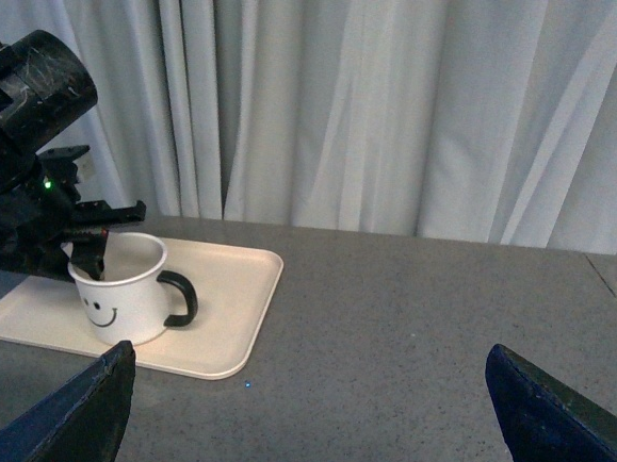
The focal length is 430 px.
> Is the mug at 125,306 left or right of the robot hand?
Going by the photo, left.
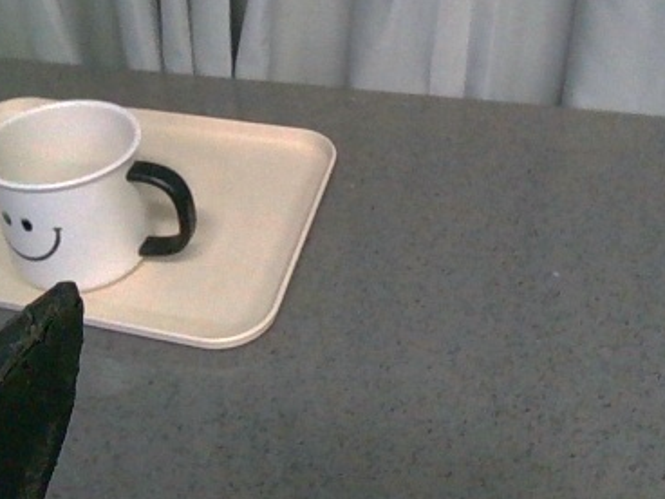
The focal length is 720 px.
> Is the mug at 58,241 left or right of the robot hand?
Going by the photo, left.
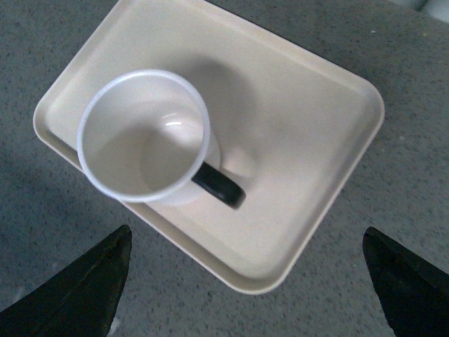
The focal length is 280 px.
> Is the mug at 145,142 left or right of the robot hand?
Going by the photo, left.
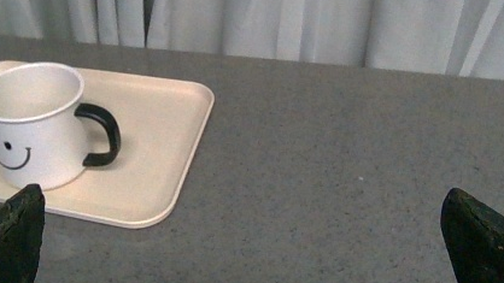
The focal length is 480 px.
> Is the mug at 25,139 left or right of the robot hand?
Going by the photo, left.
